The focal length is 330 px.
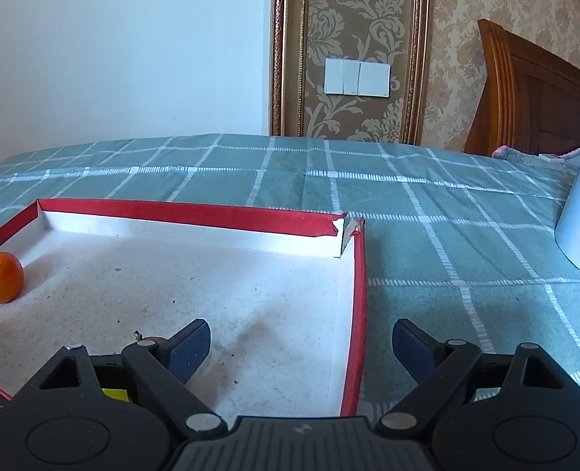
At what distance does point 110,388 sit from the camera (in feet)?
0.263

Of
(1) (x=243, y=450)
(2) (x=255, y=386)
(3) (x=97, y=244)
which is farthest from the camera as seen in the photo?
(3) (x=97, y=244)

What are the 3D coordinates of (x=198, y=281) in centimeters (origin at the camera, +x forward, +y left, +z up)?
(22.5, 6.4, -3.2)

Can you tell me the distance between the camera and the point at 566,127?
869mm

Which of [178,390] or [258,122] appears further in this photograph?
[258,122]

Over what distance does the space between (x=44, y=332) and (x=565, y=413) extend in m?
0.259

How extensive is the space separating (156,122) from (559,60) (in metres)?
1.394

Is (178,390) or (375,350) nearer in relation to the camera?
(178,390)

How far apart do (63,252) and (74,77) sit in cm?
67.3

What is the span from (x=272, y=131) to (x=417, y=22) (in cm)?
48.0

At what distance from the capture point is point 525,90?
77.3 cm

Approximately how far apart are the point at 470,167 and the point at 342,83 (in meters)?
0.398

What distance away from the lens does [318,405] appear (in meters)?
0.147

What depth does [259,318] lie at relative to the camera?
0.198m

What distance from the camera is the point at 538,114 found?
2.679ft

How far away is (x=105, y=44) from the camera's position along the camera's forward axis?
63.0 centimetres

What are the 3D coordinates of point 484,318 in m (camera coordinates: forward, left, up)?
(0.198, -0.135, -0.058)

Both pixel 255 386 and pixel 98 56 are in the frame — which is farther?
pixel 98 56

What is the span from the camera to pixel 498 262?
0.836 ft

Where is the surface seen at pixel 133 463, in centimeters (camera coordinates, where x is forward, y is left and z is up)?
(4.1, 2.7, -3.8)

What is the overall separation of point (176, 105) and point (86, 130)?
0.847ft

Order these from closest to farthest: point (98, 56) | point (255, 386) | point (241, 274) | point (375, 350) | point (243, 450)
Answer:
point (243, 450), point (255, 386), point (375, 350), point (241, 274), point (98, 56)

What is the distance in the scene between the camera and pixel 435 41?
30.06 inches
